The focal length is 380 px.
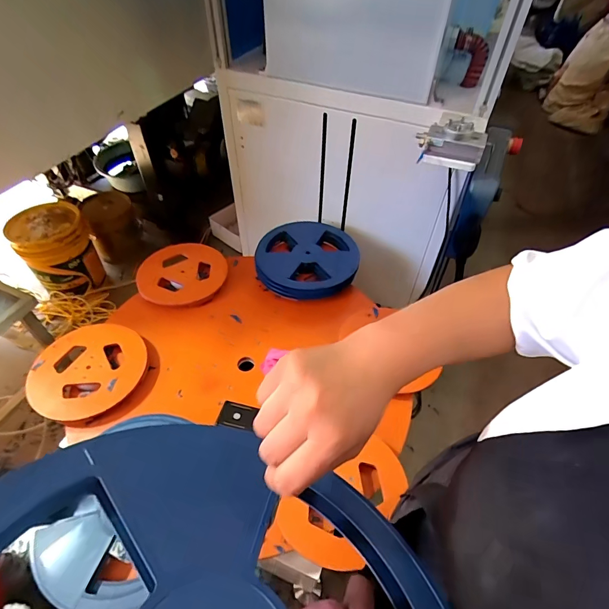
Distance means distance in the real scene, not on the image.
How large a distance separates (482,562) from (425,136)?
733mm

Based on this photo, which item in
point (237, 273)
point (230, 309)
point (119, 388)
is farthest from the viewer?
point (237, 273)

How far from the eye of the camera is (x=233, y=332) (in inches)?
40.81

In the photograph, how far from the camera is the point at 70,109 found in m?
1.269

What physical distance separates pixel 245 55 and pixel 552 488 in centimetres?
123.4

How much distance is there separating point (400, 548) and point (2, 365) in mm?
1757

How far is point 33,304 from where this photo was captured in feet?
3.835

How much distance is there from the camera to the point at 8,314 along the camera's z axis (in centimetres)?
116.5

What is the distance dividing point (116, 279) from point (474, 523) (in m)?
1.820

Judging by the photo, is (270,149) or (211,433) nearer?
(211,433)

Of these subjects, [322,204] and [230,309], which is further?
[322,204]

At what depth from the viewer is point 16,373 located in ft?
5.002

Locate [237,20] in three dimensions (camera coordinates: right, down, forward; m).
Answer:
(-0.188, -0.793, 1.047)

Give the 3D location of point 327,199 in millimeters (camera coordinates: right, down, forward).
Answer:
(86, -392, 1405)

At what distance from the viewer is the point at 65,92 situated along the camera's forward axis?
3.999 ft

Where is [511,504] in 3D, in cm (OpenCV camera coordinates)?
(13.7, 13.3, 24.8)

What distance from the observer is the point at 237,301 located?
108.4 cm

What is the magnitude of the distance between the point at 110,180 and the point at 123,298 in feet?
1.896

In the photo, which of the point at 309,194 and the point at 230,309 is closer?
the point at 230,309

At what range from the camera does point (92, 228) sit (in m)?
1.604

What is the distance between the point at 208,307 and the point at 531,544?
37.33 inches

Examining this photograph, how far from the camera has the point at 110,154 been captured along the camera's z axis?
5.840ft

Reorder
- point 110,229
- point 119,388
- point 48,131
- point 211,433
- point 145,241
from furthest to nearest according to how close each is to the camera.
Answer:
point 145,241 > point 110,229 > point 48,131 > point 119,388 > point 211,433
